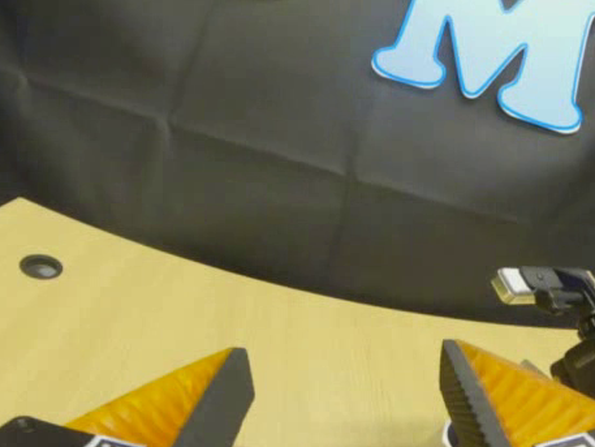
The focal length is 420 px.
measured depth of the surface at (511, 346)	673 mm.
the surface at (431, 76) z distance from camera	707 mm.
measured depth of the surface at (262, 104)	734 mm.
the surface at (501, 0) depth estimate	649 mm.
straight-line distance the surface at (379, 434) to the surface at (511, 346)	392 mm.
